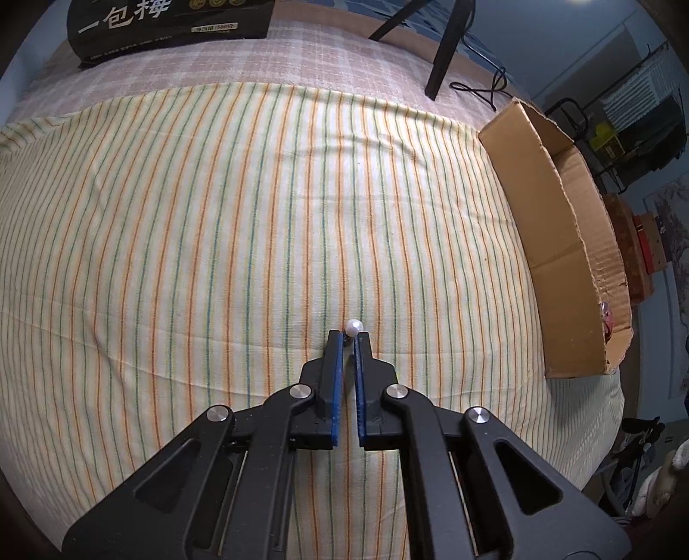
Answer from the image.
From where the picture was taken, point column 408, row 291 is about 14 centimeters away.
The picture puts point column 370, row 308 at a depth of 13 centimeters.
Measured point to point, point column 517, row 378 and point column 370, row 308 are 13 centimeters apart.
